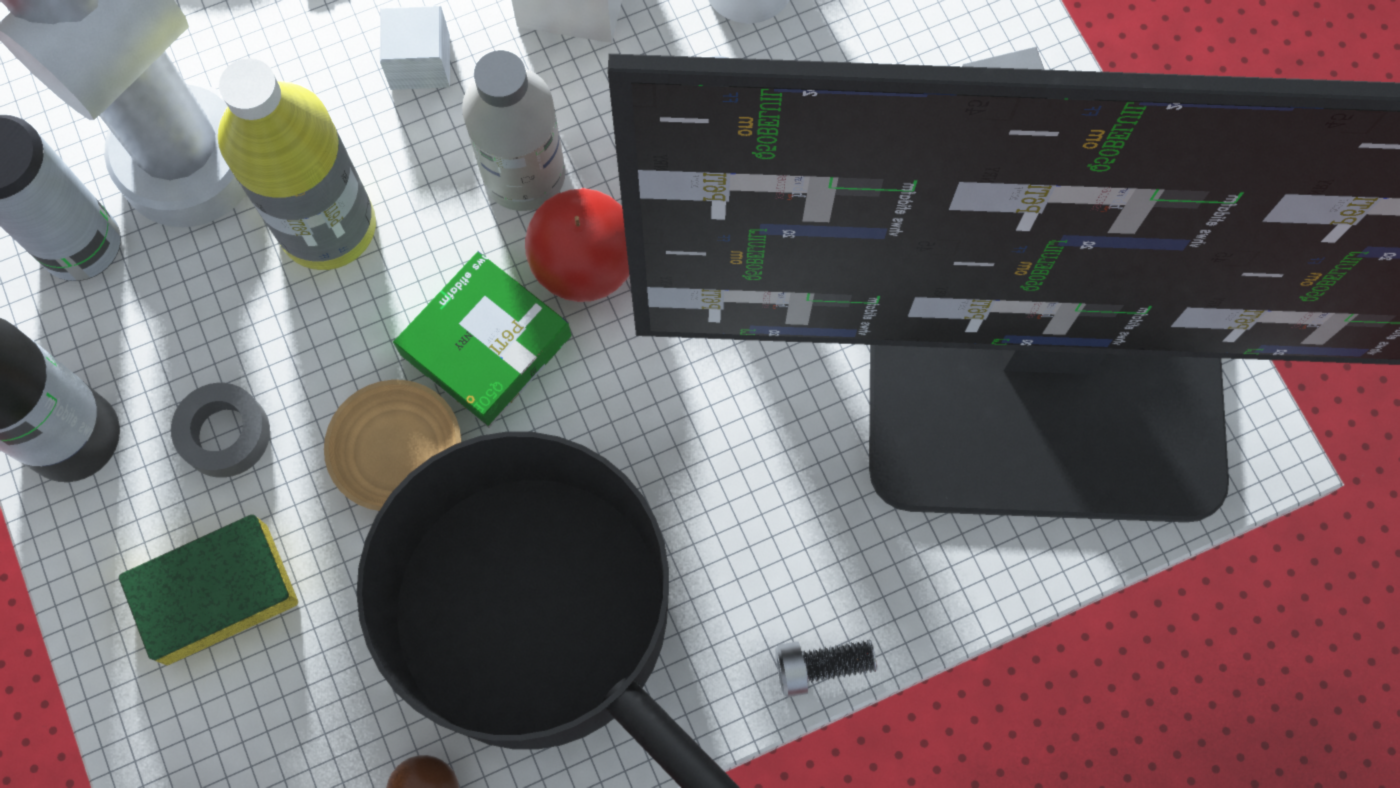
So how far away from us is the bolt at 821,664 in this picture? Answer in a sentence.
The bolt at 821,664 has a depth from the camera of 907 mm.
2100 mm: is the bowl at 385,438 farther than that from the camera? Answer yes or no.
no
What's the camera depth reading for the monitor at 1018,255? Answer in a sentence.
Relative to the camera, the monitor at 1018,255 sits at a depth of 770 mm.
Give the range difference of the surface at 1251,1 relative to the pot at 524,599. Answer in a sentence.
The depth gap between the pot at 524,599 and the farther surface at 1251,1 is 1023 mm.
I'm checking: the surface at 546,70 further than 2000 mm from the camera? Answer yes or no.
no
